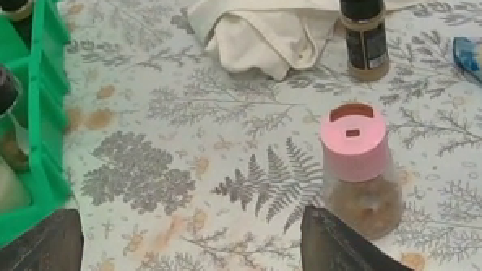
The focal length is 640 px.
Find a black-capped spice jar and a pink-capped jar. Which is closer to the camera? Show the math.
Black-capped spice jar: at (362, 20), depth ~ 55.7 cm
Pink-capped jar: at (357, 169), depth ~ 44.9 cm
Compare the depths: 44.9 < 55.7
Closer: pink-capped jar
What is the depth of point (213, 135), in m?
0.625
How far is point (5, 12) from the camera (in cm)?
71.9
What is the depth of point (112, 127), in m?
0.670
